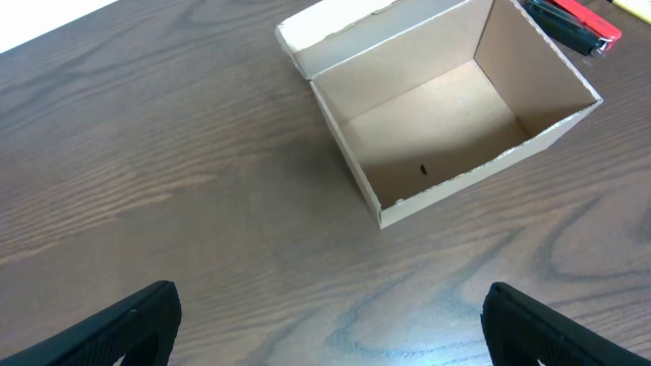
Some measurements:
Prompt: Compute the depth of the box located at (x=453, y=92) in camera coordinates. [inches]
Response: 14.8 inches

Prompt: How much do the fingers need to go left or right to get in line with the box in inches?
Response: right: 5.6 inches

